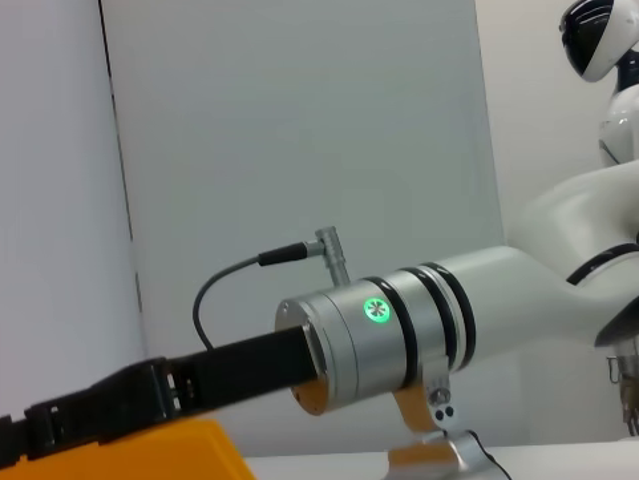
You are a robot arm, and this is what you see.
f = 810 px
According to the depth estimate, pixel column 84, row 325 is 776 mm from the camera.
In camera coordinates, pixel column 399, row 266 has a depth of 833 mm.
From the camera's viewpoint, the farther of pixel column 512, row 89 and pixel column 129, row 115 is pixel column 512, row 89.
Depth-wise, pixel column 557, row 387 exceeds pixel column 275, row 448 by 1656 mm.
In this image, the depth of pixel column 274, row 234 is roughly 858 mm.
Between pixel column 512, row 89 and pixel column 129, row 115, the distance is 1858 mm.
